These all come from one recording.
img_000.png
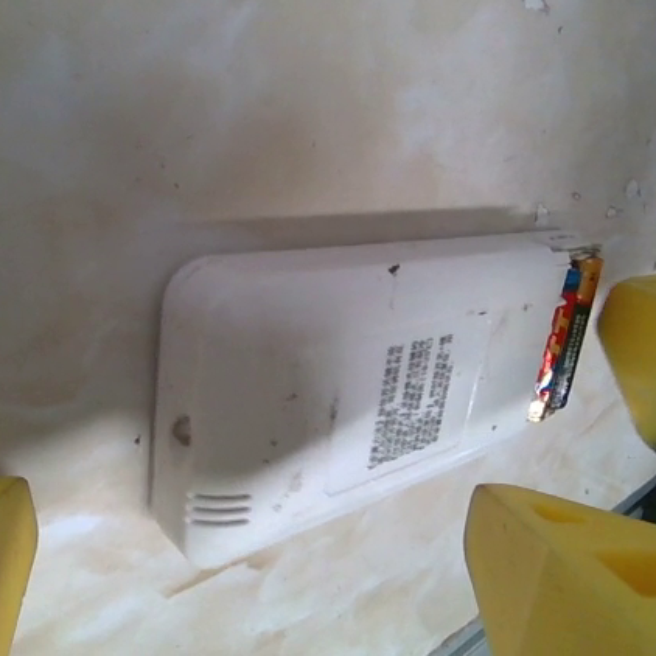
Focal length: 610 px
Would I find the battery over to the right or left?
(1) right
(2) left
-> (1) right
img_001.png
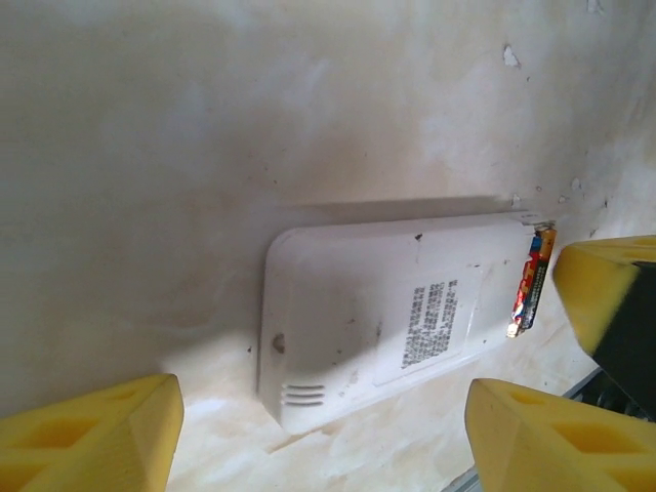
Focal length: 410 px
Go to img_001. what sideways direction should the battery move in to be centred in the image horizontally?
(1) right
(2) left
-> (2) left
